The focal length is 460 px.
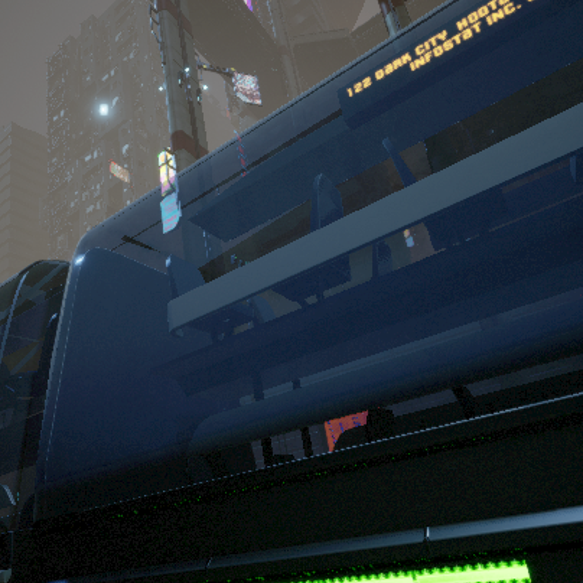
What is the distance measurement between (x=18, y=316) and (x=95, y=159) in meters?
73.3

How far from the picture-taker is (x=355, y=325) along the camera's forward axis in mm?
3564

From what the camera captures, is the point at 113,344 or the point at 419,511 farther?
the point at 113,344

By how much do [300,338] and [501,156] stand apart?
192 cm

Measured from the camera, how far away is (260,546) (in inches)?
93.7

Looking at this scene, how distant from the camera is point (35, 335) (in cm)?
685

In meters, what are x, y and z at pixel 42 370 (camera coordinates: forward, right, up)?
(4.72, -2.54, -0.83)

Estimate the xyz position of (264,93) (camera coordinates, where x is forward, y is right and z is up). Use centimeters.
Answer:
(4994, -262, 1957)

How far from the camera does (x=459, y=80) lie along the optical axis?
3976mm

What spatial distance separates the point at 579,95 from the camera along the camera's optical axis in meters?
36.4

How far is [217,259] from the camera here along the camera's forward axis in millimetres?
21550

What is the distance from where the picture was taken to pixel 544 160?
2.45 m

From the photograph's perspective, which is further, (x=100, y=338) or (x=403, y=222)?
(x=100, y=338)

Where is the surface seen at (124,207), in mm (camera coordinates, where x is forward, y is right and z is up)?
(65408, -22536, 10928)

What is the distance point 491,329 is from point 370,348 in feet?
5.57

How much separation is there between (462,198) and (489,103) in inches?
84.0

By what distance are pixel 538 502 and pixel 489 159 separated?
1.78 meters

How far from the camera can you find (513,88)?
4.15m

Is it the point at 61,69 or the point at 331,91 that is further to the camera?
the point at 61,69

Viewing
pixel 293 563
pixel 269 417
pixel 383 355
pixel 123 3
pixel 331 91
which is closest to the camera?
pixel 293 563

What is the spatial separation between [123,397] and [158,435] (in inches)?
20.8

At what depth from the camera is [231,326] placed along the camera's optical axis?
3879 mm

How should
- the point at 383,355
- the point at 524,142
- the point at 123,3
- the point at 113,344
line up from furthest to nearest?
the point at 123,3 → the point at 383,355 → the point at 113,344 → the point at 524,142
